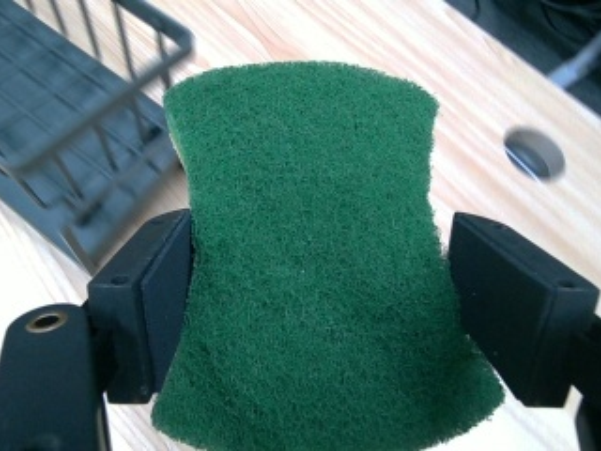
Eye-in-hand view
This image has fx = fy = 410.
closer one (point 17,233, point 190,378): Point 190,378
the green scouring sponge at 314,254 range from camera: 9.4 cm
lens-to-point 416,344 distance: 9.2 cm
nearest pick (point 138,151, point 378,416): Point 378,416
